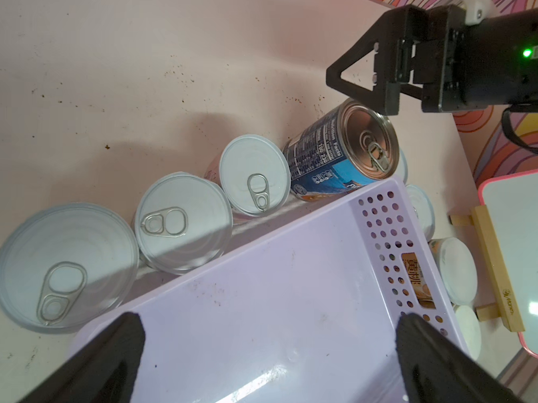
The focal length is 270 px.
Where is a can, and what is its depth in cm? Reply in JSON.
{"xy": [343, 153], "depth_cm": 25.2}
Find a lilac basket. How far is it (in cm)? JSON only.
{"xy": [271, 329], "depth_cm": 28.4}
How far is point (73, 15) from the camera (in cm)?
26.5
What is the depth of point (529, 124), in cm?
56.9
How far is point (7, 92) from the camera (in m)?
0.224
